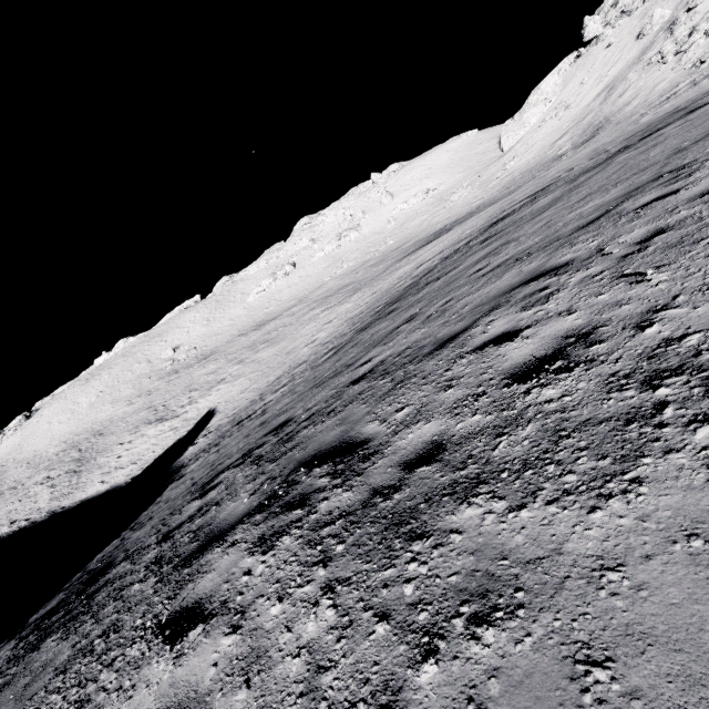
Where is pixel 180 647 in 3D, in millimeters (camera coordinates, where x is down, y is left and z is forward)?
(2118, 1261, 2562)

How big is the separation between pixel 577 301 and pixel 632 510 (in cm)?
294

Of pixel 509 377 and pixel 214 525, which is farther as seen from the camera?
pixel 214 525

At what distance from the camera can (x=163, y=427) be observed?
3550 cm

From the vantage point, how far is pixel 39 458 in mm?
50312

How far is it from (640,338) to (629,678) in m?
2.44

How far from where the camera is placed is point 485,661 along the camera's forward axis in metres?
1.40

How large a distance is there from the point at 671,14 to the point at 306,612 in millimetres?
64744

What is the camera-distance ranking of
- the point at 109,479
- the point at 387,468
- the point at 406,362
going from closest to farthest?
the point at 387,468
the point at 406,362
the point at 109,479

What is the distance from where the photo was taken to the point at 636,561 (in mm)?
1428

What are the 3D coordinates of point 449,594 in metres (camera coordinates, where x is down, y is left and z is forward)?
(1.18, -0.47, 1.74)

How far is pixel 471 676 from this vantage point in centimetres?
138

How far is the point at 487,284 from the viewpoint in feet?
23.7

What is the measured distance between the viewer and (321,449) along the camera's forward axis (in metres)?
4.45

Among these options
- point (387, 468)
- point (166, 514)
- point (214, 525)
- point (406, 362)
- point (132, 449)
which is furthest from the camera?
point (132, 449)

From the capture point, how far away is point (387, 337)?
9203mm

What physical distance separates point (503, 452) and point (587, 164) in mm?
21535

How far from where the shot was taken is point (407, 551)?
2.15 metres

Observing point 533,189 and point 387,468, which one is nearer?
point 387,468

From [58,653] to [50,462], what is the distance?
176 ft

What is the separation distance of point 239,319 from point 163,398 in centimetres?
2566

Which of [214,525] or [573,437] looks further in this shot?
[214,525]

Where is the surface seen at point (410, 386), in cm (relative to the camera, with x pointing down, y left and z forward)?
(40, -71, 452)
